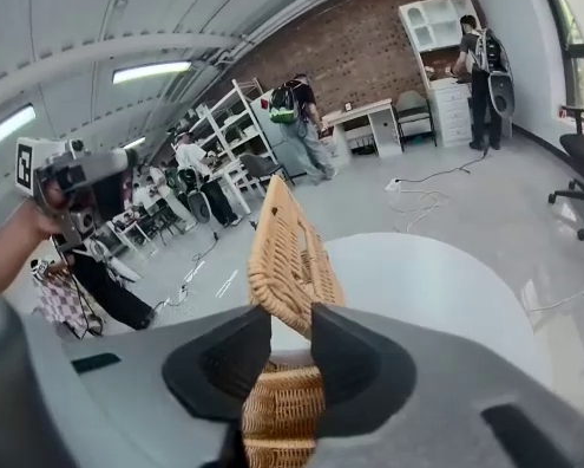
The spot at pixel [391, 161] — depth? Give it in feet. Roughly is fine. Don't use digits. seven feet
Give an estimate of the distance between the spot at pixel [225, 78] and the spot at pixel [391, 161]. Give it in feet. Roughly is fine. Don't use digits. twelve feet
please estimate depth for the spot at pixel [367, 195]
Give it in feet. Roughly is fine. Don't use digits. six feet
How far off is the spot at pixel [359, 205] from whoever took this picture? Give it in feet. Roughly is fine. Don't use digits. six feet
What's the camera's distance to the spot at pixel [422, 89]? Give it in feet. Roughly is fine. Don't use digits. six feet
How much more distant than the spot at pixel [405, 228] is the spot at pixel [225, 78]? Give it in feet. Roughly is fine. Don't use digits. six feet
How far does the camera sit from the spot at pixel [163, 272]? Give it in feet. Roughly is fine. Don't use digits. eight feet
